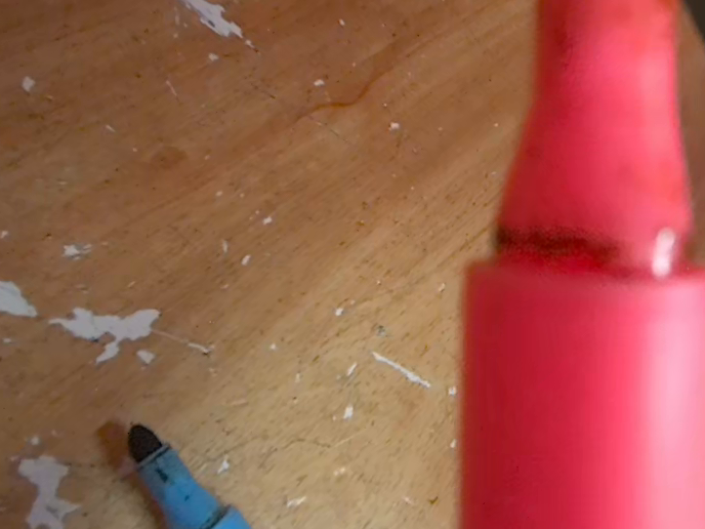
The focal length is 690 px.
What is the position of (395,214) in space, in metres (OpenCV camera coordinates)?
(0.015, -0.015, 0.226)

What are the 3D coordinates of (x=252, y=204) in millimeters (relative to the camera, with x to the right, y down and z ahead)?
(-25, -16, 207)

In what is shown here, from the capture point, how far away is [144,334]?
0.187 m

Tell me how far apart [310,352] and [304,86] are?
0.077 metres

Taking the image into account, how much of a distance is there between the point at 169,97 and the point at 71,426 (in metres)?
0.081

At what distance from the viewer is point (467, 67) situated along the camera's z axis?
0.259 m

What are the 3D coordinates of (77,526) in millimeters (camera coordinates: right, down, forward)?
(-54, 51, 171)

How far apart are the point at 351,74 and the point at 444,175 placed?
0.143 feet

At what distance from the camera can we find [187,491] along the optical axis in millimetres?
171

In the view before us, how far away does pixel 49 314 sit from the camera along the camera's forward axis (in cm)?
18.0

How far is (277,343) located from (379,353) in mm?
30

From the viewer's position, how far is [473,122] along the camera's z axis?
0.252 meters

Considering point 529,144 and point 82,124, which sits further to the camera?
point 82,124

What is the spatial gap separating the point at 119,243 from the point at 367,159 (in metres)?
0.075

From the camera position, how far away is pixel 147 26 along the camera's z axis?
208 mm

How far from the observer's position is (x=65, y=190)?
0.619ft

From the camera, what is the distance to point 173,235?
196 mm

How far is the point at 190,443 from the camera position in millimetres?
184
